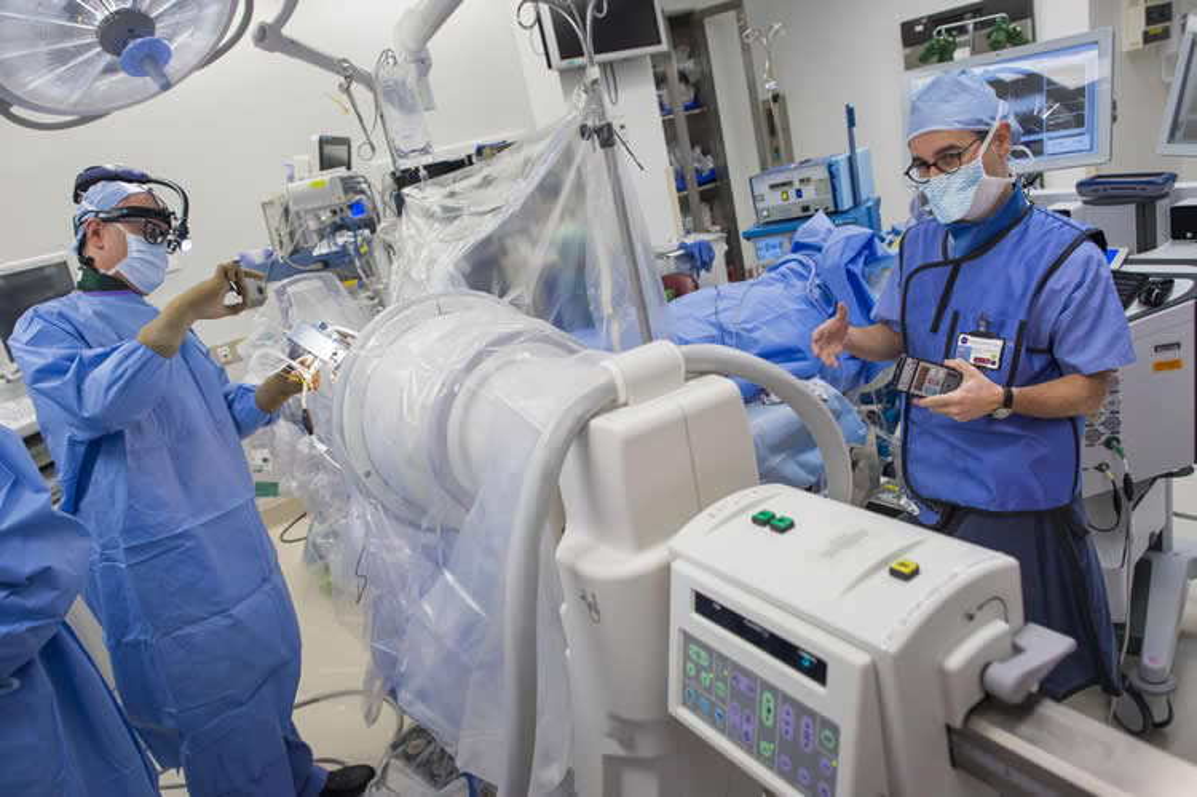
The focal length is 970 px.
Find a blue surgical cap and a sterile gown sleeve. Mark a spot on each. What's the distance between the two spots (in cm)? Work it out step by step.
Blue surgical cap: pixel (956, 106), depth: about 206.3 cm
Sterile gown sleeve: pixel (91, 376), depth: about 218.1 cm
Gap in the image plane: about 198.9 cm
Depth gap = 218.1 - 206.3 = 11.8 cm
Distance = sqrt(gap in the image plane^2 + depth gap^2) = sqrt(198.9^2 + 11.8^2) = 199.2 cm
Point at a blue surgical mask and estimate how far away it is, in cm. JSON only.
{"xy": [966, 189], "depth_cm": 204.3}
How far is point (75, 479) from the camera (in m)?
2.358
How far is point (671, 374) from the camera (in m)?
1.278
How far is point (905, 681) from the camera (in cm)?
101.5
